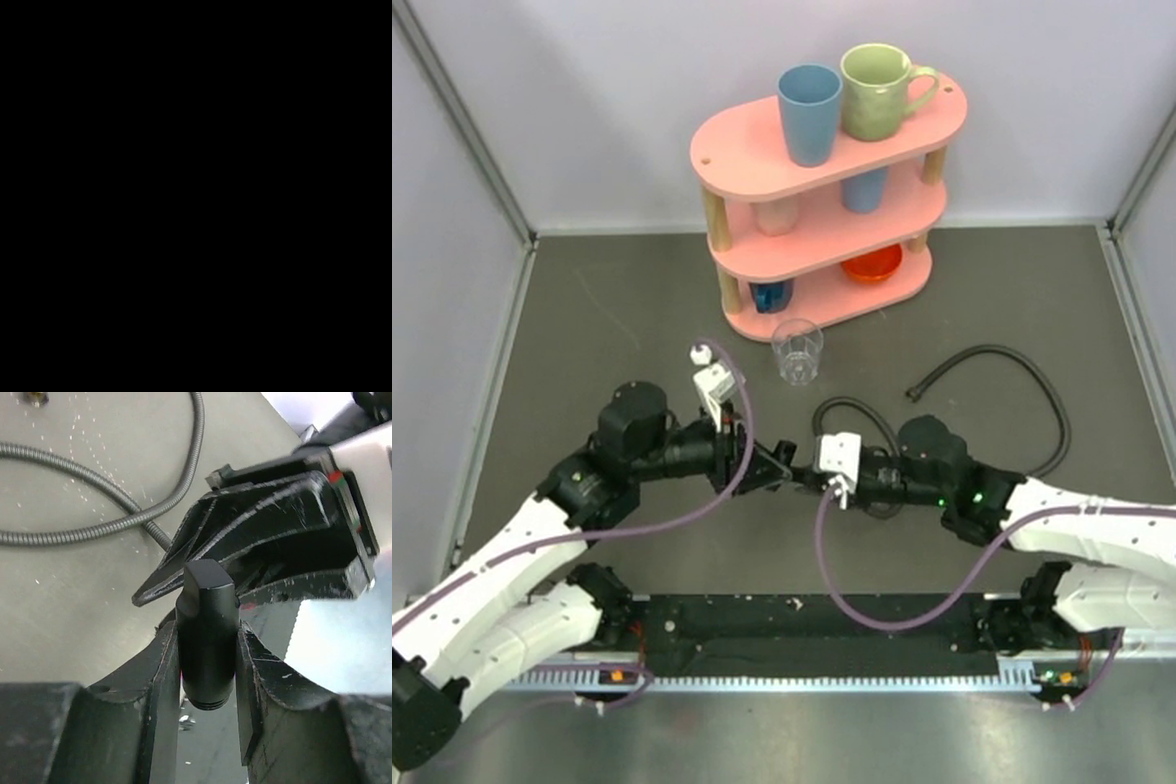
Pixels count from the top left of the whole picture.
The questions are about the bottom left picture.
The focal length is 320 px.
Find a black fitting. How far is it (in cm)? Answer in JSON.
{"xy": [206, 653], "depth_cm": 12.2}
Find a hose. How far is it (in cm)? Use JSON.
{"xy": [65, 539], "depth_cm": 32.1}
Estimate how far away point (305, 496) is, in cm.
13.7
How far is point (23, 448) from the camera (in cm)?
32.2
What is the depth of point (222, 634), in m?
0.12
